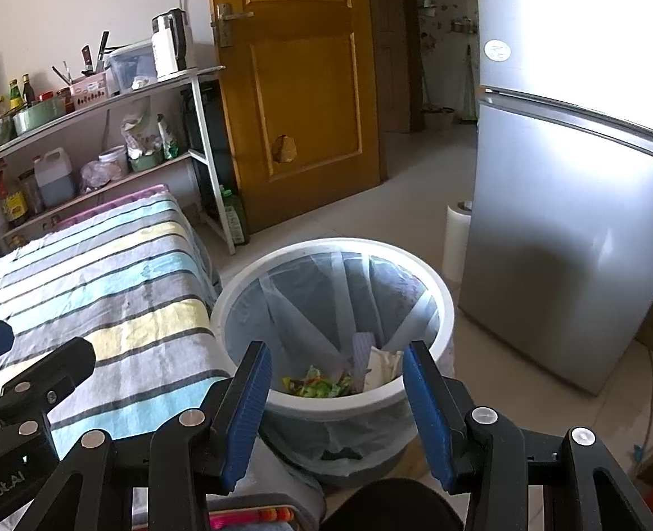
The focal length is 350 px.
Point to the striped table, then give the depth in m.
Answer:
(112, 291), 0.322 m

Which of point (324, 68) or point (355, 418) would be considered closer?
point (355, 418)

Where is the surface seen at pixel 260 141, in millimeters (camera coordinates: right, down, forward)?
(-269, -503, 1331)

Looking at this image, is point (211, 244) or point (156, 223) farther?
point (211, 244)

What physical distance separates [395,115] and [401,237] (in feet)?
5.824

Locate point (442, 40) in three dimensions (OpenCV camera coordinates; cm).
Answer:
(113.1, -222.2, 276.3)

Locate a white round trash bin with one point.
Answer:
(337, 393)

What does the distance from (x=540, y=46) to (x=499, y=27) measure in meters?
0.095

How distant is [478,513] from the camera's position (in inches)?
1.82

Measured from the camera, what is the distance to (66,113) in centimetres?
86.9

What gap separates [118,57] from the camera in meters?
0.935

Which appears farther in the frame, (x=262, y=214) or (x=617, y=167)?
(x=262, y=214)

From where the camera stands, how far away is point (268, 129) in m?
1.323

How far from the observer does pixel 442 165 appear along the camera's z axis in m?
2.057

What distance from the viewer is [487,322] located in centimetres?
84.1

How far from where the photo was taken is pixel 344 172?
64.45 inches

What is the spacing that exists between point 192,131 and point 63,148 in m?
0.588

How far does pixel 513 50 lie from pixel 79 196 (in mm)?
1484

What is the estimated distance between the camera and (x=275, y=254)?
1.375 feet
